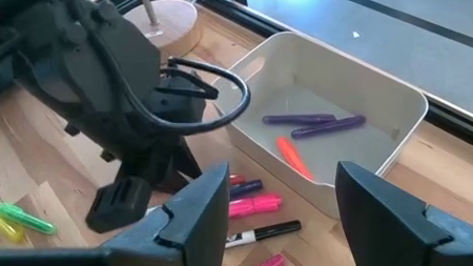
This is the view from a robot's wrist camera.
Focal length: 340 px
Distance from the claw tips to the purple highlighter at [351, 122] is estimated at 31 centimeters.
